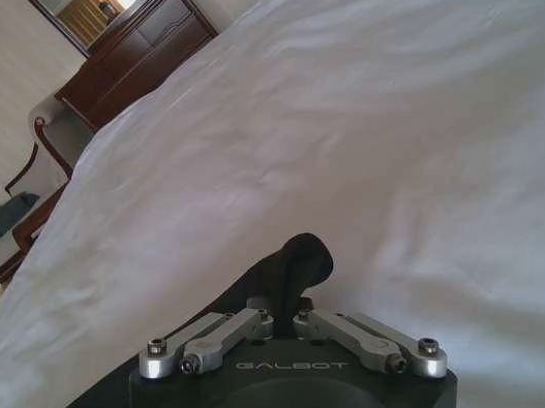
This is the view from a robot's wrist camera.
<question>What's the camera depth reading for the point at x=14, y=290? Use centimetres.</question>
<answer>~75.6 centimetres.</answer>
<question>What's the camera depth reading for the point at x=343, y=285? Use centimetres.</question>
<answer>~25.6 centimetres.</answer>
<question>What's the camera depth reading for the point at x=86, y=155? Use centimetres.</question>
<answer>~133.6 centimetres.</answer>
